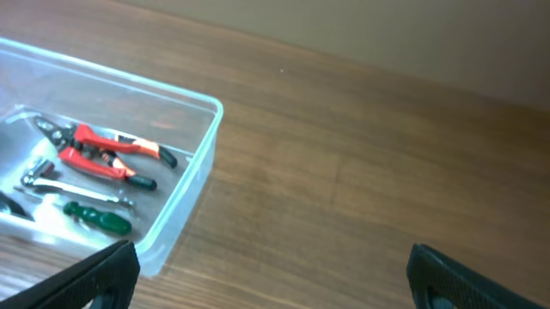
In the left-right direction, the container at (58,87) is displaced from the claw by 0.283 meters left.
Along where the gripper points, the separation between its tips and the container is 0.291 meters.
